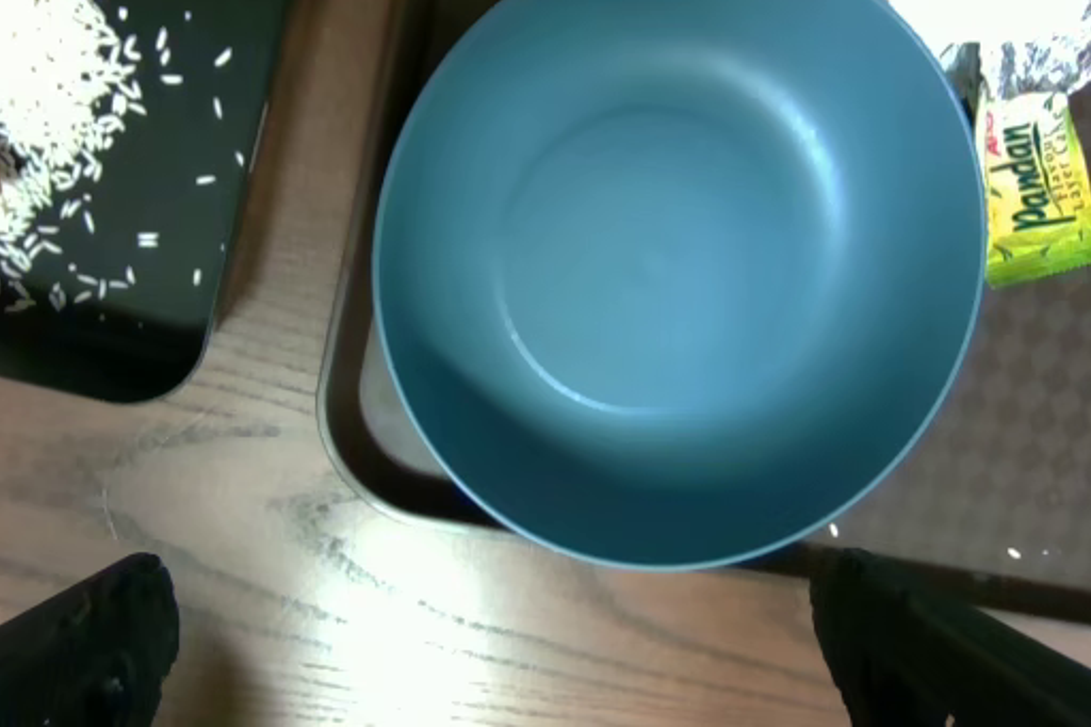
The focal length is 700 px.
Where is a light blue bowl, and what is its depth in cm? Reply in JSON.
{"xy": [678, 269], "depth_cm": 27.0}
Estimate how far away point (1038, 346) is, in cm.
29.4
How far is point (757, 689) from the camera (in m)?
0.31
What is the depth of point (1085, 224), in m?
0.26
